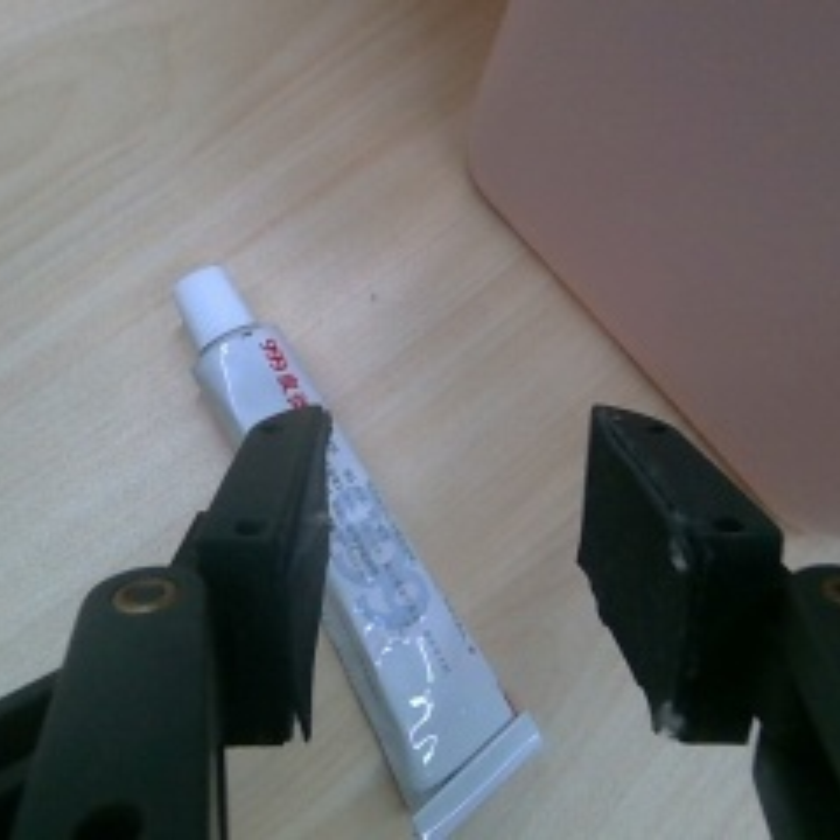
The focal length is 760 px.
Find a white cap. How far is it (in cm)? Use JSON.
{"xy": [211, 306], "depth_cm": 17.0}
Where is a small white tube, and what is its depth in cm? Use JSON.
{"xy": [453, 736], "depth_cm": 16.0}
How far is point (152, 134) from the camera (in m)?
0.192
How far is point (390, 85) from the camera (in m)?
0.207
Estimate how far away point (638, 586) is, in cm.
8.5
